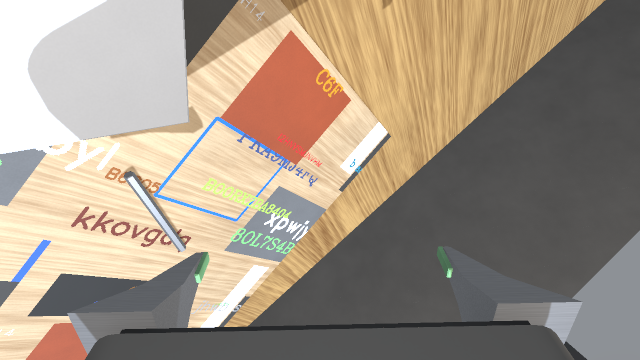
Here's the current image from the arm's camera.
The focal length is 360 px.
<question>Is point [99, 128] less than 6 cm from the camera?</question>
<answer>No.</answer>
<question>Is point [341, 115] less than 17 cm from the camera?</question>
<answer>No.</answer>
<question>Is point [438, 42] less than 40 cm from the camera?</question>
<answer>Yes.</answer>
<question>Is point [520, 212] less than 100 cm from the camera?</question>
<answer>Yes.</answer>
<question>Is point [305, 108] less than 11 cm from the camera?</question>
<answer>No.</answer>
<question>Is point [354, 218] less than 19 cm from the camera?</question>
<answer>No.</answer>
